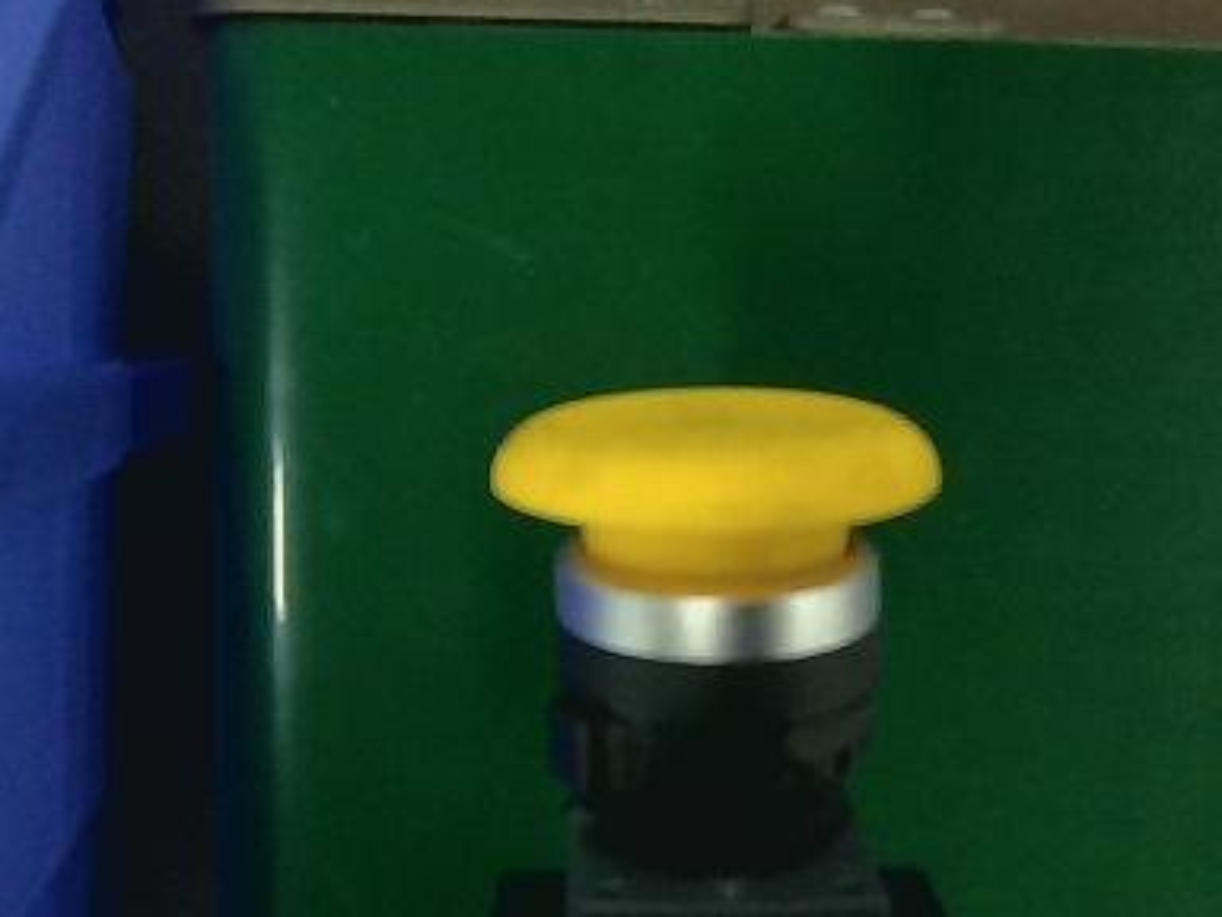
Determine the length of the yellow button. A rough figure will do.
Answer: 4cm
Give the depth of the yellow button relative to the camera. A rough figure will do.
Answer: 12cm
